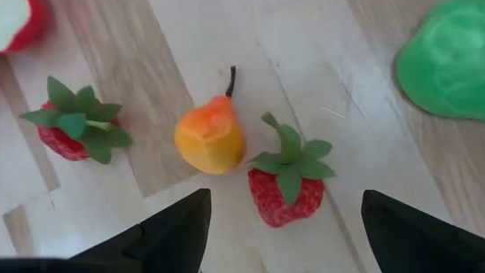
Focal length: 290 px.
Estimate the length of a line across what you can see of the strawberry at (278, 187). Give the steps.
True size: about 3.6 cm
Opposite edges: (262, 219), (301, 142)
Size in the image = sqrt((301 - 262)^2 + (219 - 142)^2) = 86 px
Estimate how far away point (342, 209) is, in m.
0.135
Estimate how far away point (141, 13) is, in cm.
14.9
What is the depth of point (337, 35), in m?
0.133
